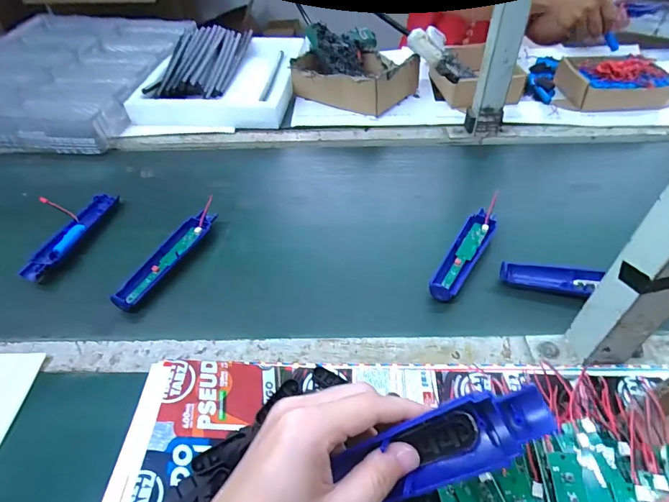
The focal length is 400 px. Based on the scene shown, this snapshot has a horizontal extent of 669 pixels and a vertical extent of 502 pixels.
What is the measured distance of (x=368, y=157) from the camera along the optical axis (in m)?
0.72

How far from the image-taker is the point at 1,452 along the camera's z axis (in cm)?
36.2

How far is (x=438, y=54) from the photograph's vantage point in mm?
784

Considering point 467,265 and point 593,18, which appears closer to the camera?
point 467,265

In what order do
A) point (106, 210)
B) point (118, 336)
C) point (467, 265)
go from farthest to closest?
point (106, 210), point (467, 265), point (118, 336)

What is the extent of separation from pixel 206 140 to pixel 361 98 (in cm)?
29.7

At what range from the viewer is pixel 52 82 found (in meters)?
0.88

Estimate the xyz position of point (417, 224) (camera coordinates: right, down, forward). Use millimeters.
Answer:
(135, -43, 659)

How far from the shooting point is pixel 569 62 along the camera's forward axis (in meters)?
0.80

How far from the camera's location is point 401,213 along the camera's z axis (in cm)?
66.3

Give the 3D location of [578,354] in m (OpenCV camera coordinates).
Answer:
(0.245, 0.104, 0.406)

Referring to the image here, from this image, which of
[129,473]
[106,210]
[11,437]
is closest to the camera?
[129,473]

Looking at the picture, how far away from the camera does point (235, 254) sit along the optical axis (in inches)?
22.33

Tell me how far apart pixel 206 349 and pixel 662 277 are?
0.41 m

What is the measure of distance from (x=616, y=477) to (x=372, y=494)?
7.07 inches

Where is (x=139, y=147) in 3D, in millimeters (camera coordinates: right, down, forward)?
(-345, -183, 718)

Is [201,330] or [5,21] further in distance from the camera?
[5,21]

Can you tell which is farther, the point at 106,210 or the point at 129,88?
the point at 129,88

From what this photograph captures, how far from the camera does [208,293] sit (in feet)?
1.74

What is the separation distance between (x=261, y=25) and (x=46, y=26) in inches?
59.44

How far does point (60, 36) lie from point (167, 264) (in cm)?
95.5

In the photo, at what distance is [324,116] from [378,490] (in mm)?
696

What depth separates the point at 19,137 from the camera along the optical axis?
0.72 metres
